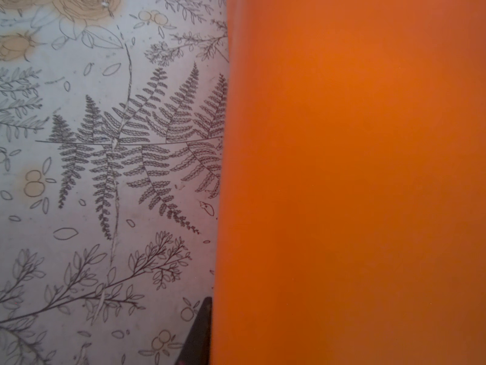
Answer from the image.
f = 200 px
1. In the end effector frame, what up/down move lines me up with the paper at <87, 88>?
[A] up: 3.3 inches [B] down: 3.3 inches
A
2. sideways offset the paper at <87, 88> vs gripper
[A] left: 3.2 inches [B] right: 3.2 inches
A
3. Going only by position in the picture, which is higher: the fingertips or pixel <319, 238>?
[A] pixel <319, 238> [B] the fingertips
A
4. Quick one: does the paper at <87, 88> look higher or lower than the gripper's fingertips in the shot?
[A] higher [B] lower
A
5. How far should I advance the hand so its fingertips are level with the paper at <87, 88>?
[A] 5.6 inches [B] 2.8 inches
B
